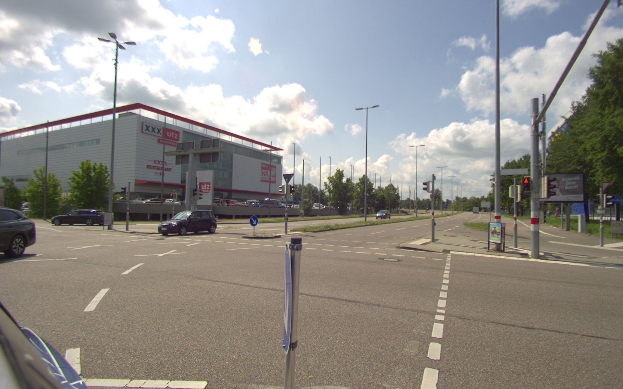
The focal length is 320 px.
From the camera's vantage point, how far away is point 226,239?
16945 millimetres

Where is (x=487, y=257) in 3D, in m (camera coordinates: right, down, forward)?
(6.66, 2.29, 11.90)

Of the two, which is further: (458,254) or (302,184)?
(302,184)

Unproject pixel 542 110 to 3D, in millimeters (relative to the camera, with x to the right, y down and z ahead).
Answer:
(8330, -2863, 11450)

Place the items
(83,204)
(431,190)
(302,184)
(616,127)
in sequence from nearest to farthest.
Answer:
(431,190) < (616,127) < (83,204) < (302,184)

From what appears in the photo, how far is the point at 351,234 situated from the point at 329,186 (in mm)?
51404

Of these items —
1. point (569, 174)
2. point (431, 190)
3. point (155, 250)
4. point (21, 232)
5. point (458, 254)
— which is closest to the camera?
point (21, 232)

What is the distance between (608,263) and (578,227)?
67.8 feet

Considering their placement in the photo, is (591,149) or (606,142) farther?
(591,149)

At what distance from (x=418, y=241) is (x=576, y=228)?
2367 cm

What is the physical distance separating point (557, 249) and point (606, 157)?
17.6m

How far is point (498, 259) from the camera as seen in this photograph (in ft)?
38.4

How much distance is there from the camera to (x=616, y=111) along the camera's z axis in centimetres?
3092

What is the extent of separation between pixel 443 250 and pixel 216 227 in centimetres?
1465

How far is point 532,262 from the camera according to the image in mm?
11176

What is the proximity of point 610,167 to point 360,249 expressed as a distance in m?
28.1

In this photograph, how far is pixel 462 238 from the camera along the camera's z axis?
782 inches

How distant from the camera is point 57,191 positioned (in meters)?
50.4

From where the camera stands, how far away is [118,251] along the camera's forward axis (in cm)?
1124

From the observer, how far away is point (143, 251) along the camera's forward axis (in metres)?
11.3

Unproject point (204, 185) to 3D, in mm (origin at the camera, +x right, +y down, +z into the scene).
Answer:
(-12690, -988, 40242)

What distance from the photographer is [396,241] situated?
1688cm

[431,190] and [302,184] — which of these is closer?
[431,190]
